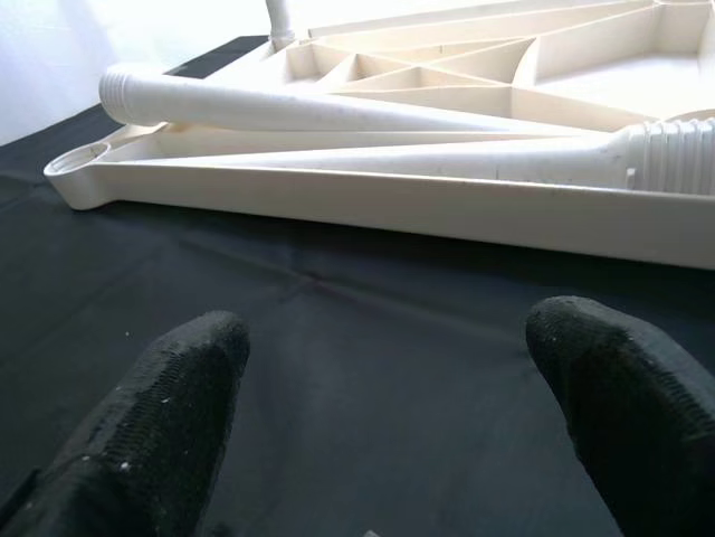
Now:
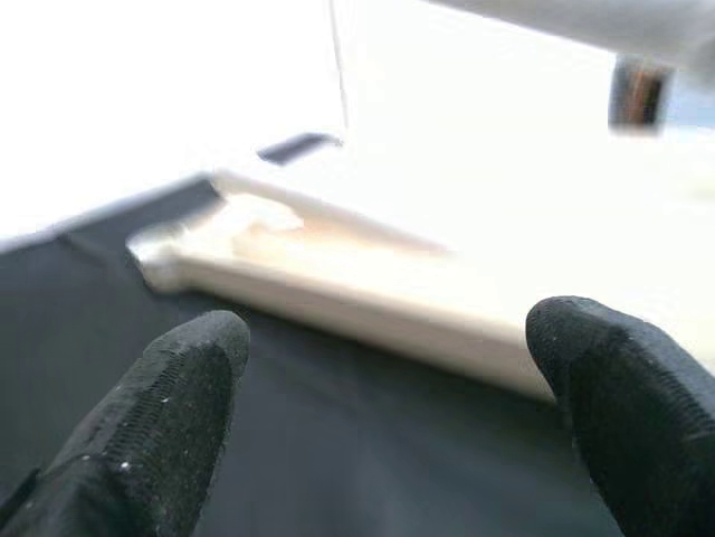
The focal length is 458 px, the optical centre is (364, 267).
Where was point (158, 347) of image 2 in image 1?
on the gripper
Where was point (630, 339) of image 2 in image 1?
on the gripper
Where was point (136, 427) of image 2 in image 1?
on the gripper
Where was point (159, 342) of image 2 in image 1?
on the gripper
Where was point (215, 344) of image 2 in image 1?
on the gripper
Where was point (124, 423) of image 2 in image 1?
on the gripper
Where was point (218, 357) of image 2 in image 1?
on the gripper
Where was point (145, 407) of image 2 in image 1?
on the gripper
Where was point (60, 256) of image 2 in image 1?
out of view
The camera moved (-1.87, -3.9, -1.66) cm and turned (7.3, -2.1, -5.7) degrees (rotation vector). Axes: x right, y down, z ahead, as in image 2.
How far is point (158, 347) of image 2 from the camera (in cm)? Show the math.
Same point in image 1: it moves with the camera, so can't triangulate
Depth ≈ 7.7 cm
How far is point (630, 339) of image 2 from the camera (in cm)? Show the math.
Same point in image 1: it moves with the camera, so can't triangulate
Depth ≈ 7.2 cm
